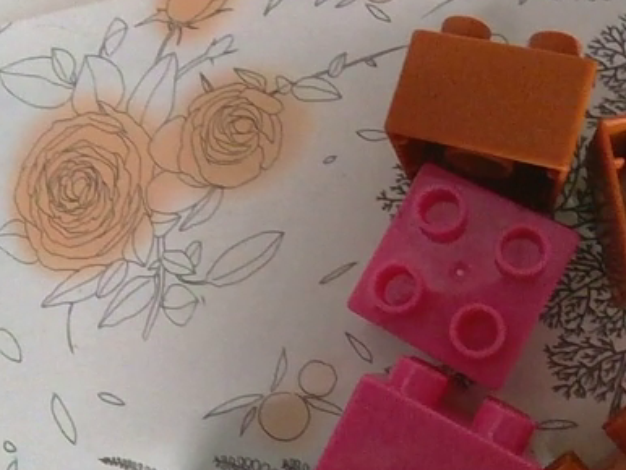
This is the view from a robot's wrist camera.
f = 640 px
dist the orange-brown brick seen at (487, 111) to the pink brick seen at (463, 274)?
2.9 cm
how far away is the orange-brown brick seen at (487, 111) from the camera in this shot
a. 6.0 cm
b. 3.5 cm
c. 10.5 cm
c
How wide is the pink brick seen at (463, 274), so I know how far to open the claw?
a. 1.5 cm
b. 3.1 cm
b
